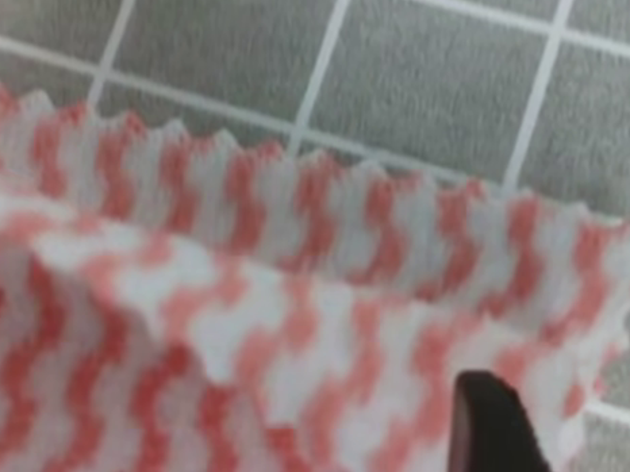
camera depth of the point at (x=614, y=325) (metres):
0.191
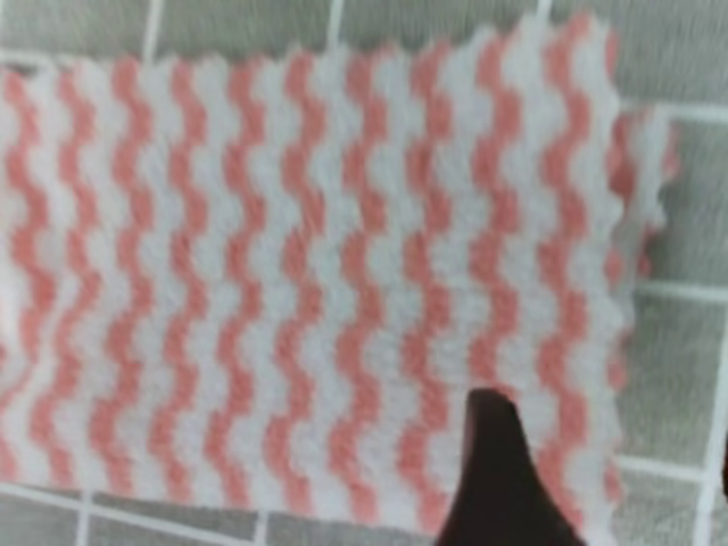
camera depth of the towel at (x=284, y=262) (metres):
0.195
